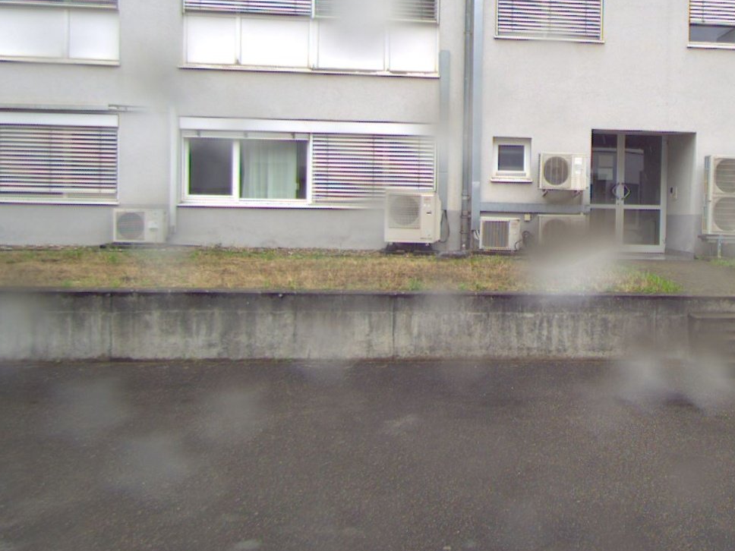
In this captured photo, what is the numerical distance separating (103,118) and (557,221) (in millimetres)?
7683

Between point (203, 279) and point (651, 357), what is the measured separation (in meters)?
4.62

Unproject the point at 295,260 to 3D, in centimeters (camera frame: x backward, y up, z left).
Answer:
(-1013, 20, 89)

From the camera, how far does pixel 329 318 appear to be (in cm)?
764

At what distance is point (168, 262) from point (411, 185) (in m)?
4.33

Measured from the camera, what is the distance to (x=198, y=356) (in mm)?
7767

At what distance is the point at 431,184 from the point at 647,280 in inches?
215

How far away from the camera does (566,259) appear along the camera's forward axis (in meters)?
10.3

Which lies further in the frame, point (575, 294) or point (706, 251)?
point (706, 251)

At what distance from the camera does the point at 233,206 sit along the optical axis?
13231mm

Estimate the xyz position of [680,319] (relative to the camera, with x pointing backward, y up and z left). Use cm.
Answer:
(-736, -45, -323)

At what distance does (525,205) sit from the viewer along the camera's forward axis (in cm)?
1271

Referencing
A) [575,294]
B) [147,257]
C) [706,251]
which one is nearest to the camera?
[575,294]

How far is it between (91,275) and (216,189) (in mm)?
5263

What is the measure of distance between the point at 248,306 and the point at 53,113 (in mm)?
7419

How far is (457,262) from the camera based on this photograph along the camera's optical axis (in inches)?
400

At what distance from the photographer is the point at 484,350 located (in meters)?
7.57

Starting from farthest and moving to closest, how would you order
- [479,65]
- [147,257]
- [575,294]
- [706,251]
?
[479,65]
[706,251]
[147,257]
[575,294]

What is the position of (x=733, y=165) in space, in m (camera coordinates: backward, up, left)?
(-11.88, 1.79, -6.23)

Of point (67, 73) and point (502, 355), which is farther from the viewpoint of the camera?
point (67, 73)

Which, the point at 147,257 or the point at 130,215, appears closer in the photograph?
the point at 147,257

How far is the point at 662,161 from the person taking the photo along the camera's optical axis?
14105mm

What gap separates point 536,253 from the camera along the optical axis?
11.6 metres
